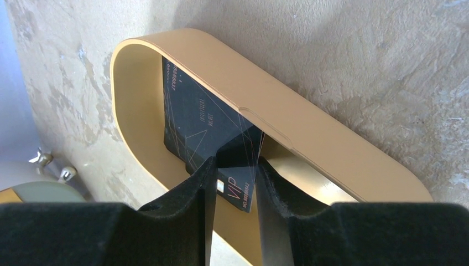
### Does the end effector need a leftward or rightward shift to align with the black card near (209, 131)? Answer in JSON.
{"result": "left"}

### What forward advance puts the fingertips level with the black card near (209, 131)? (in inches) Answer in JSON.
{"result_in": 0.5}

